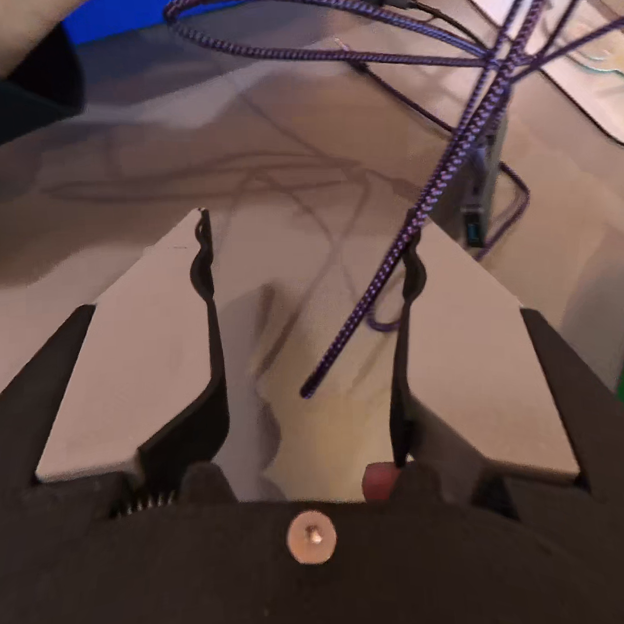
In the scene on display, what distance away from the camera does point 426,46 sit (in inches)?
12.15

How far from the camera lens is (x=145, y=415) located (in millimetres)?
71

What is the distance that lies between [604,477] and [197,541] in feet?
0.18

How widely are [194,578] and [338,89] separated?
0.28 meters

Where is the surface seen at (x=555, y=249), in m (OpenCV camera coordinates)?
(0.162, -0.045, 0.276)

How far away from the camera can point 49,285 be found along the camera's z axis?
0.582ft

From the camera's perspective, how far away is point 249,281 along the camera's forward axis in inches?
8.08

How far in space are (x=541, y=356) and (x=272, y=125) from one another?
21.1cm

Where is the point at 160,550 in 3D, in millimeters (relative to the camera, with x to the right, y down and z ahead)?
(-18, 27, 53)

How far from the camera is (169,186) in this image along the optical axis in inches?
8.15

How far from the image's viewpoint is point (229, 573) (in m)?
0.05

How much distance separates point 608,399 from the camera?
7.5cm

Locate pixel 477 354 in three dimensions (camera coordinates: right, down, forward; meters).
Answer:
(0.031, 0.007, 0.082)

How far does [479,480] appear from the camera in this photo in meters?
0.07

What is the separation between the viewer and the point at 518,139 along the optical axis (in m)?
0.30
